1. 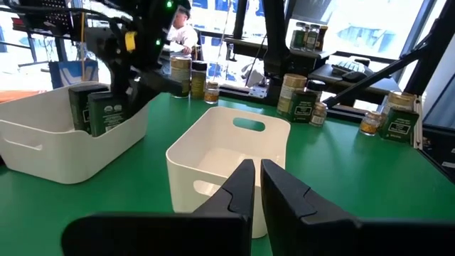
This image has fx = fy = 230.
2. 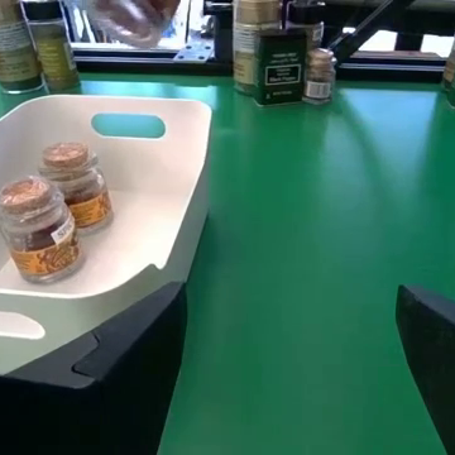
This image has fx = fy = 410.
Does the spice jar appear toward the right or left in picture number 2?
Left.
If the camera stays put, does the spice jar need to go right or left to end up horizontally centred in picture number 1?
Left.
